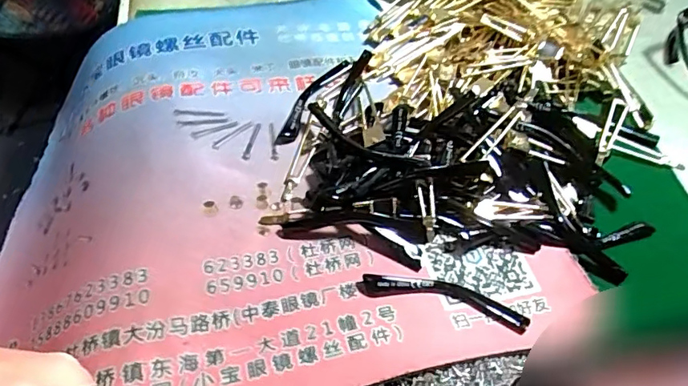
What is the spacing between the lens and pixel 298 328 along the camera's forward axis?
0.740 ft

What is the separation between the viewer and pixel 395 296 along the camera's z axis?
0.774 feet

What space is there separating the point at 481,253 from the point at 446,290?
0.03 m

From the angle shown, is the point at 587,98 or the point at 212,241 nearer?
the point at 212,241

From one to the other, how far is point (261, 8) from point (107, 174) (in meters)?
0.15

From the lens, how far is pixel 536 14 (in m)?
0.36

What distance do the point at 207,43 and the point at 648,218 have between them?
0.27m

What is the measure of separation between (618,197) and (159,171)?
0.24 meters

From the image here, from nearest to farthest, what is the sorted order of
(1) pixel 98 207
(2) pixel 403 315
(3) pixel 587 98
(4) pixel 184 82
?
(2) pixel 403 315
(1) pixel 98 207
(4) pixel 184 82
(3) pixel 587 98

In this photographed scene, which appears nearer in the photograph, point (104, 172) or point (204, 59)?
point (104, 172)

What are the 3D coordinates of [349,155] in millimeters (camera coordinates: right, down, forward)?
(3, -19, 273)

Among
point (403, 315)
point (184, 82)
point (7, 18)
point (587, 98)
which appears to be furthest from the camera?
point (7, 18)

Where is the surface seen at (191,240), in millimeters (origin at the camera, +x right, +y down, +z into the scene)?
(-70, 22, 243)

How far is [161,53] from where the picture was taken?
1.017 feet

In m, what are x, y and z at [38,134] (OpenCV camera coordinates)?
(-0.645, -0.125, 1.126)

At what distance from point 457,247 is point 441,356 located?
6.1cm

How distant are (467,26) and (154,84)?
19.7cm

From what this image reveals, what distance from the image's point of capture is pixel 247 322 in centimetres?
22.7

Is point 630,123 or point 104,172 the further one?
point 630,123

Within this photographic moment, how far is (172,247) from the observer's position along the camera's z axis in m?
0.24

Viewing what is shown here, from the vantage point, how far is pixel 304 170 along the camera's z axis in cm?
27.5

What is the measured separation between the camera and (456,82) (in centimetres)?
31.1

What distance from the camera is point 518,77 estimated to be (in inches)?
12.32
